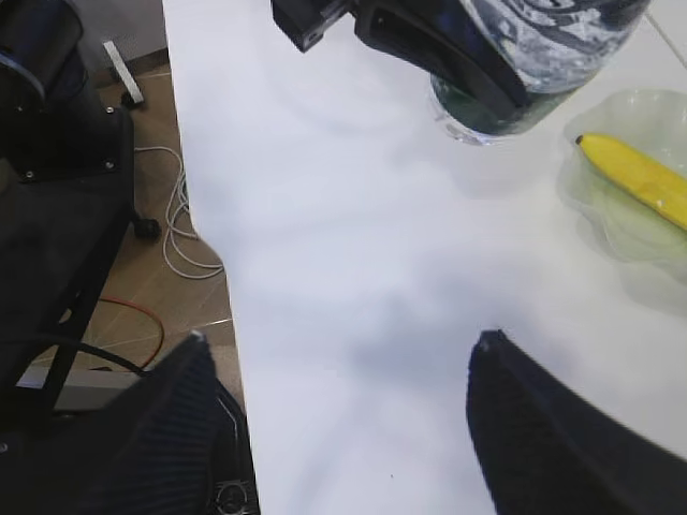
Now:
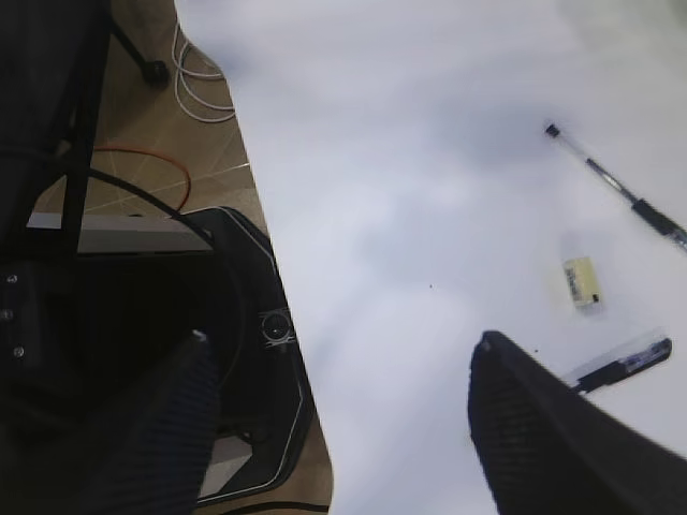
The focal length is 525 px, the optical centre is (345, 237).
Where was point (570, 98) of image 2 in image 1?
[515, 309]
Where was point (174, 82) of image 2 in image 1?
[163, 239]
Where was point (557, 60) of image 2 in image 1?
[503, 276]
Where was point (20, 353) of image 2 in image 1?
out of view
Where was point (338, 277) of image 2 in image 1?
[308, 462]
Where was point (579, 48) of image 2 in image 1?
[521, 268]
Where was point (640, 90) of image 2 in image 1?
[572, 307]
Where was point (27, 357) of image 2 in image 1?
out of view
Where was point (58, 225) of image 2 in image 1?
[41, 385]
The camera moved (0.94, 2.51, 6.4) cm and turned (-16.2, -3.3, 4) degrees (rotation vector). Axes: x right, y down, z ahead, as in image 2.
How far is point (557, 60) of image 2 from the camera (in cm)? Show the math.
Same point in image 1: (503, 276)
Lens distortion: small
With the camera's turn undone = (503, 276) rotated by (16.2, 3.3, -4) degrees = (538, 112)
Parallax in y = 112 - 60 = 52 px
Pixels from centre = 112 - 237 = -125 px
Depth = (focal length * move down - pixels from centre * move ahead) / parallax = (525 * 2.51 - (-125) * 6.4) / 52 = (1317.75 - (-800)) / 52 = 2117.75 / 52 = 40.7 cm
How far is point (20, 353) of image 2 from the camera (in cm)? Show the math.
Same point in image 1: out of view, so can't triangulate
Estimated depth ≈ 35.2 cm
